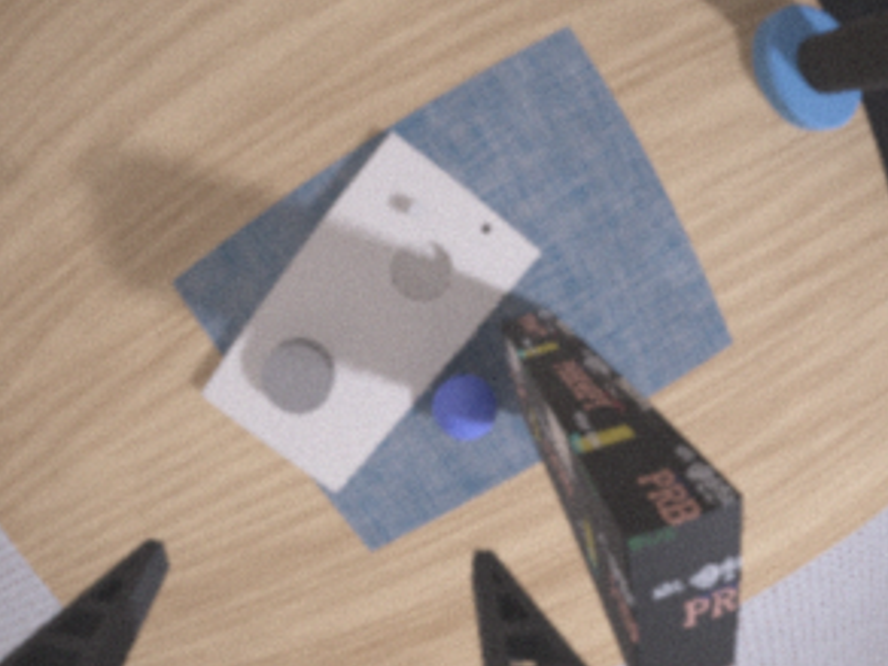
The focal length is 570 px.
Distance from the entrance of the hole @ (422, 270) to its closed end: 1.1 centimetres
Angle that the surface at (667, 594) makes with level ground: 0 degrees
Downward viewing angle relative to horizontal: 76 degrees
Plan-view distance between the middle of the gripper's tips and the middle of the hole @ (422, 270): 4.4 centimetres
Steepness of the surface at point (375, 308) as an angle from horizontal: 0 degrees
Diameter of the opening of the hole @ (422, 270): 3.7 centimetres
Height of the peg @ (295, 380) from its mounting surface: 1.6 centimetres
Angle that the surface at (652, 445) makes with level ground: 90 degrees
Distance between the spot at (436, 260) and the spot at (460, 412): 9.3 centimetres
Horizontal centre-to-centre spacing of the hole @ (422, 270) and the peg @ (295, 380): 9.8 centimetres
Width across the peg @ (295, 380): 4.4 centimetres
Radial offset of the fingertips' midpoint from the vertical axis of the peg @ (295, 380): 5.7 centimetres
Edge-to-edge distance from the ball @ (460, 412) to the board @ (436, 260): 0.6 centimetres
